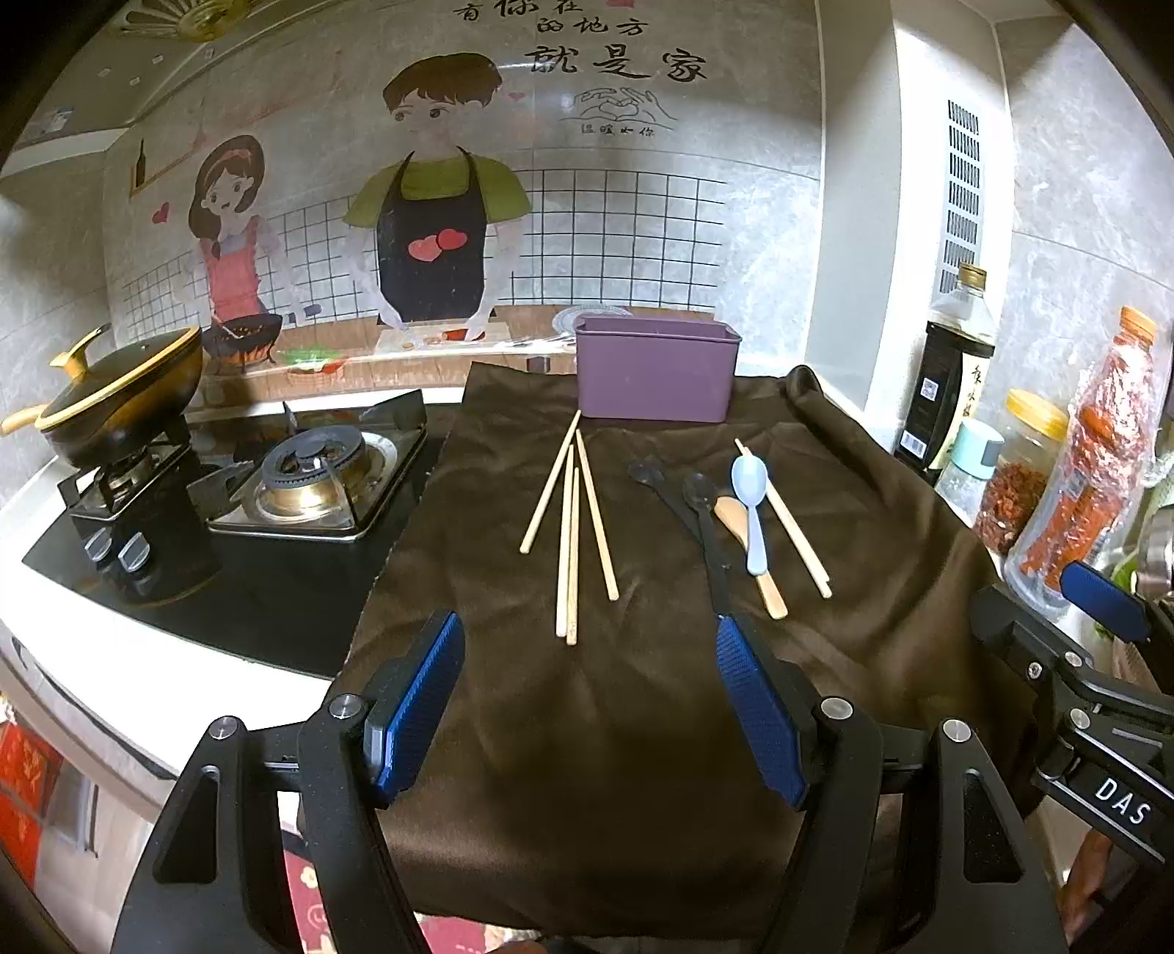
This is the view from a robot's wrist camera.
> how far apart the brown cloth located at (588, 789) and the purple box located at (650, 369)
Roughly 419 mm
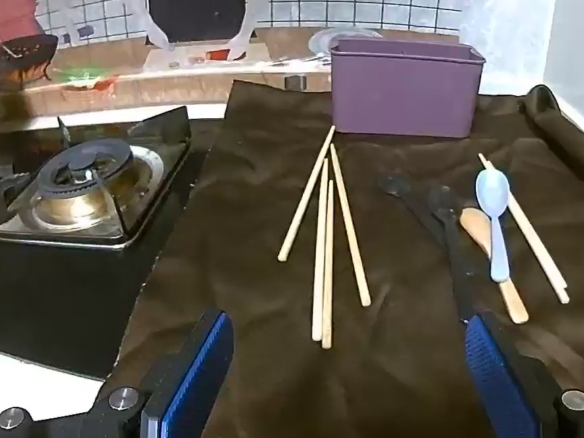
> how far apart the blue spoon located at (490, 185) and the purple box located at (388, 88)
Roughly 171 mm
